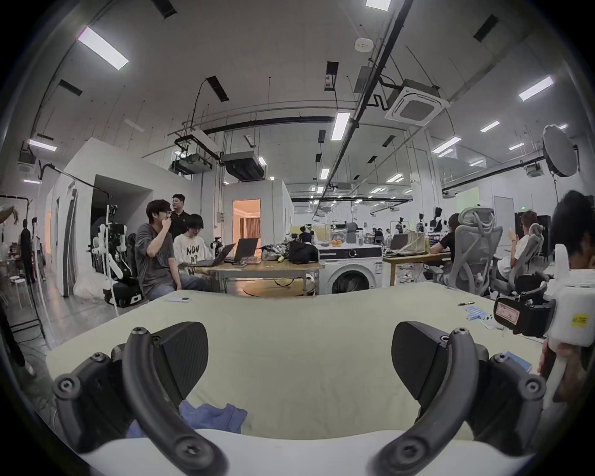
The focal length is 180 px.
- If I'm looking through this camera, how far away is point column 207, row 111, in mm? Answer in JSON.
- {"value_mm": 4351}
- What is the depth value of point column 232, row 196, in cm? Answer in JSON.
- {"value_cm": 633.0}
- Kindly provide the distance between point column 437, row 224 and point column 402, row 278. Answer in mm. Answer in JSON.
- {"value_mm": 1661}
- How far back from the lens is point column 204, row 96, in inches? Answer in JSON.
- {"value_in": 146.2}
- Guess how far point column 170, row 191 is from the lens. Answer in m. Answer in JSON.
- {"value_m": 4.393}
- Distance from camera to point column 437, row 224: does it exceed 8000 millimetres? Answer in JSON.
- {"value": false}
